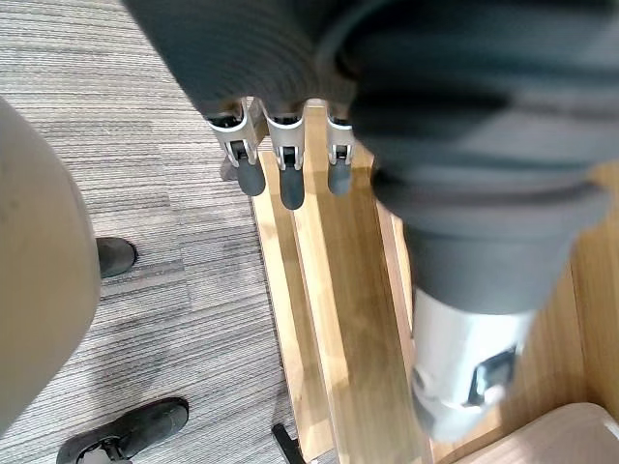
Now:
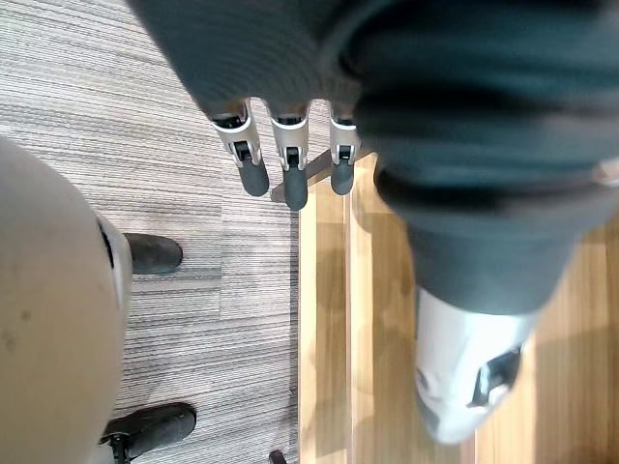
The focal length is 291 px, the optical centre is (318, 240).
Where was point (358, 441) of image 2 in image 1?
[334, 405]
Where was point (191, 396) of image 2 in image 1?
[179, 390]
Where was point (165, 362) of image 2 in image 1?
[144, 362]
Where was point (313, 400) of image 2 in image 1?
[300, 372]
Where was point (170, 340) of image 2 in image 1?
[144, 340]
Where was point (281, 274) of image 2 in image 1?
[249, 254]
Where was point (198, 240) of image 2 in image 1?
[151, 234]
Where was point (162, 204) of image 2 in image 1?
[102, 203]
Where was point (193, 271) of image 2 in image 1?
[152, 267]
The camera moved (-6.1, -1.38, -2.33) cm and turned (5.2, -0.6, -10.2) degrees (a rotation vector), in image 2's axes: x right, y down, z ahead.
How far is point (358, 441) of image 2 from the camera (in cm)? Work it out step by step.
Match in image 1: (334, 405)
Lens distortion: small
Without the rotation = (334, 405) rotated by (-5.2, 0.6, 10.2) degrees = (304, 442)
Parallax in x = 304 − 358 = -54 px
Pixels from centre = 304 − 318 = -14 px
Depth = (focal length × move right − pixels from centre × move ahead) ÷ parallax = (291 × (-6.1) − (-14) × (-2.33)) ÷ (-54) = (-1775.1 − 32.62) ÷ (-54) = -1807.72 ÷ (-54) = 33.5 cm
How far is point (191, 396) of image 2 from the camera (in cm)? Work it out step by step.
Match in image 1: (179, 390)
Lens distortion: small
Without the rotation = (179, 390) rotated by (-5.2, 0.6, 10.2) degrees = (148, 395)
Parallax in x = 148 − 191 = -43 px
Pixels from centre = 148 − 318 = -170 px
Depth = (focal length × move right − pixels from centre × move ahead) ÷ parallax = (291 × (-6.1) − (-170) × (-2.33)) ÷ (-43) = (-1775.1 − 396.1) ÷ (-43) = -2171.2 ÷ (-43) = 50.5 cm
